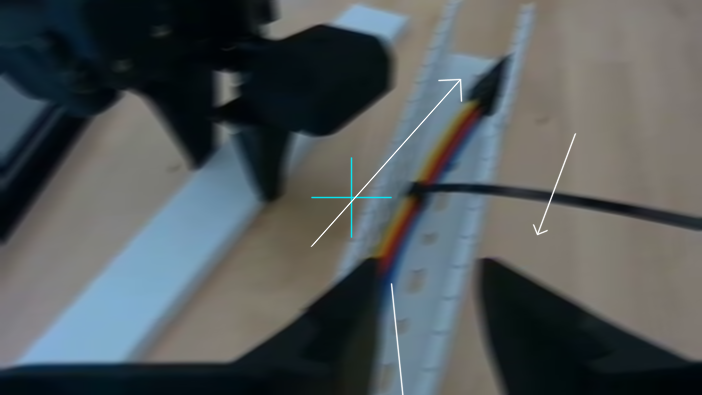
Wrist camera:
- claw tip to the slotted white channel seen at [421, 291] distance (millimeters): 107
